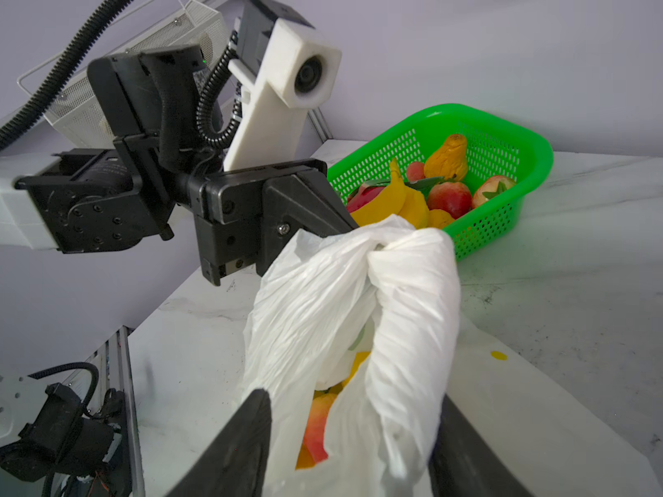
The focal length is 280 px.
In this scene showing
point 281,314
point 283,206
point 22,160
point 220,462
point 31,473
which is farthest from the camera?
point 31,473

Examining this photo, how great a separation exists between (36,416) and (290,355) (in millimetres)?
463

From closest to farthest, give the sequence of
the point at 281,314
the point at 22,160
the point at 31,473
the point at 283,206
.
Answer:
1. the point at 281,314
2. the point at 283,206
3. the point at 22,160
4. the point at 31,473

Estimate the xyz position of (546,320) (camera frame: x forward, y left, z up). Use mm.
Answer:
(279, -222, -69)

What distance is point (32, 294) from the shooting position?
1.977 ft

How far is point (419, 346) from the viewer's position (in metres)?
0.078

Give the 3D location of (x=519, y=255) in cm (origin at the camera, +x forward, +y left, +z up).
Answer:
(33.5, -23.2, -0.7)

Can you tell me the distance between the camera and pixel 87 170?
0.699ft

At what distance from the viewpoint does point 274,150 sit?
0.590 feet

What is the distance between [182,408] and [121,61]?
1.477ft

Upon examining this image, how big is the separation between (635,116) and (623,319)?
0.256 meters

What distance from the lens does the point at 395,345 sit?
0.081 metres

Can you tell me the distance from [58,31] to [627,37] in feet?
2.776

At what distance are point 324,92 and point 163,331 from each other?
0.627 m

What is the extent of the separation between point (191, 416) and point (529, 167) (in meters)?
0.555

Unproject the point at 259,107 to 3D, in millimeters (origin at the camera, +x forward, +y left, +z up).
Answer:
(150, 38, 71)

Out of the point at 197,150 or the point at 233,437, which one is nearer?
the point at 233,437

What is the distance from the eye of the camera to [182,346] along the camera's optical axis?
1.790 ft

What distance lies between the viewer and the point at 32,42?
1.591ft

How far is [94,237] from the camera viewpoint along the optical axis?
0.215m

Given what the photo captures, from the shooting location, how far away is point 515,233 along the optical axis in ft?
1.161
